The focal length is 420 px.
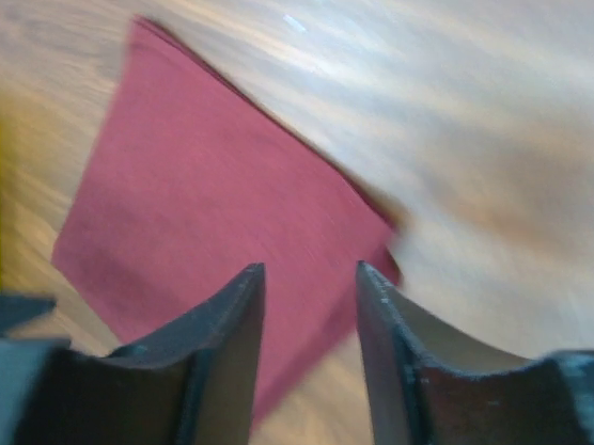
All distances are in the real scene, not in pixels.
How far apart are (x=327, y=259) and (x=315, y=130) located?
0.263 ft

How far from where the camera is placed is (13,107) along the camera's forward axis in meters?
0.42

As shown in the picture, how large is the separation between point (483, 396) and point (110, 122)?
0.36 metres

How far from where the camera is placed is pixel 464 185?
21.3 centimetres

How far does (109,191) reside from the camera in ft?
1.19

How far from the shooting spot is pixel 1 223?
1.586ft

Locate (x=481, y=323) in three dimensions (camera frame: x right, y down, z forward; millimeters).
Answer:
(100, 55, 223)

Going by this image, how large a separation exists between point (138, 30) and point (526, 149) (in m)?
0.27

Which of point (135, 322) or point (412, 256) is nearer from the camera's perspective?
point (412, 256)

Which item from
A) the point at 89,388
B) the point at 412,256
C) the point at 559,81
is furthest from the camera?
the point at 412,256

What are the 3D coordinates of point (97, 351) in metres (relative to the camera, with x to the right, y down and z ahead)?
(-0.202, 0.131, 0.431)

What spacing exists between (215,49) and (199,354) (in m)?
0.25

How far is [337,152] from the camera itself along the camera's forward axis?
24.7 centimetres

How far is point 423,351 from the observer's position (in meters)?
0.07

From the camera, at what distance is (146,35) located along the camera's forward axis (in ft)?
1.00

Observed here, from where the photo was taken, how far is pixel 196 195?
0.31 metres

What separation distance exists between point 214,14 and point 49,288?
1.141 feet

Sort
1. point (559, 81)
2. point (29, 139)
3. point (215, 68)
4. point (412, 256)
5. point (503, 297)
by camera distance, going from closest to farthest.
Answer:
point (559, 81) < point (503, 297) < point (412, 256) < point (215, 68) < point (29, 139)

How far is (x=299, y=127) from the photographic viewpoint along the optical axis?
0.26m

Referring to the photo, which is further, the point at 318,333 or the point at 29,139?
the point at 29,139

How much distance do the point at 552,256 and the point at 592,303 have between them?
2.8 cm

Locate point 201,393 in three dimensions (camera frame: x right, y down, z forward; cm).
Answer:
(-1.5, 2.6, 6.5)

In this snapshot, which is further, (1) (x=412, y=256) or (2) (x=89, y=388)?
(1) (x=412, y=256)
